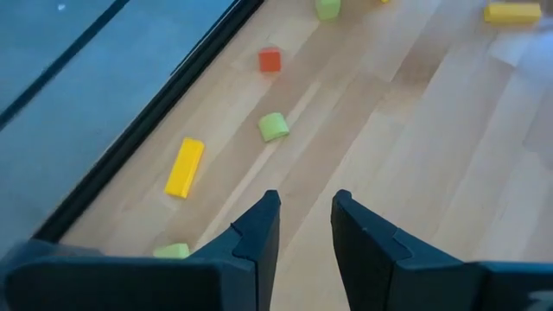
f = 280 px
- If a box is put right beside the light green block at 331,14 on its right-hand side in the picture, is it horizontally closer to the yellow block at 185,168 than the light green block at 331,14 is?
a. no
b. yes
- a. no
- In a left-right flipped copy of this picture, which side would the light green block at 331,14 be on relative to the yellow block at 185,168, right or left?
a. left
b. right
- a. left
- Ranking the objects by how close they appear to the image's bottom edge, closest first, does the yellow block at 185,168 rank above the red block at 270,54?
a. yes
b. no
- a. yes
